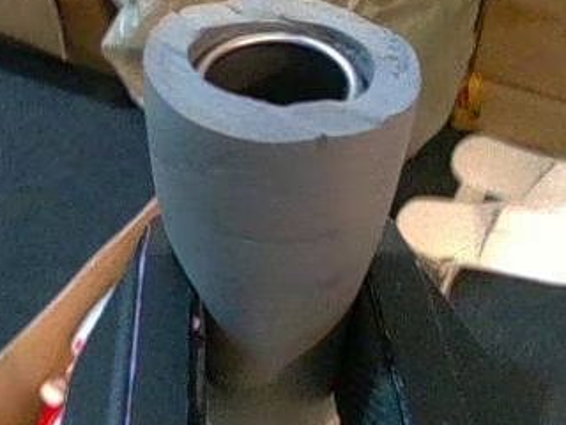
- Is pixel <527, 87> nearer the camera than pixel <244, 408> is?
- Nope.
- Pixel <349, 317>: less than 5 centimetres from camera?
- Nope.
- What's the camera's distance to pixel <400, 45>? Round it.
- Around 8 centimetres.
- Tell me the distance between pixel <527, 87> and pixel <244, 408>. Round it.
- Around 94 centimetres.
